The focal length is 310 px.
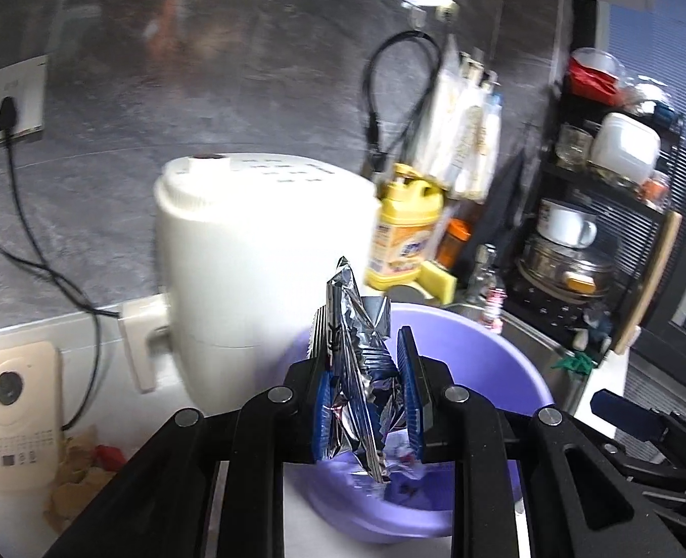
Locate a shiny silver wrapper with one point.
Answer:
[354, 339]

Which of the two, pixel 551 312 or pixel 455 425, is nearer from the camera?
pixel 455 425

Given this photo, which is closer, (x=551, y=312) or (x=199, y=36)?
(x=199, y=36)

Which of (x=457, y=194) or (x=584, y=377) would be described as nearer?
(x=584, y=377)

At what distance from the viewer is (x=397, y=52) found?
17.00 inches

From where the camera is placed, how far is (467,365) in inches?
10.41

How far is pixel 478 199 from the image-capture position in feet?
2.07

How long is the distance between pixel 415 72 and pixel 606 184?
0.44 m

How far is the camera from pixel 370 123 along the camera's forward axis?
480 millimetres

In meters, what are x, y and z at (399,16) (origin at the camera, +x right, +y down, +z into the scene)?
(0.088, -0.449, 0.388)

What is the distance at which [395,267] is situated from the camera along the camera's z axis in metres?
0.59

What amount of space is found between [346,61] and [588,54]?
551 mm

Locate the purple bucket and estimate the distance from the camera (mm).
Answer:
(493,365), 243 mm

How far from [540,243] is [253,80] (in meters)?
0.62

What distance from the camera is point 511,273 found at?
0.63m

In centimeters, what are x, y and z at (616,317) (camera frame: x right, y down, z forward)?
(58.8, 9.8, 47.5)

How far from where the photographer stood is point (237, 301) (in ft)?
0.73

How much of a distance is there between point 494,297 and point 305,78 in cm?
46.4

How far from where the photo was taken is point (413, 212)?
0.54 meters
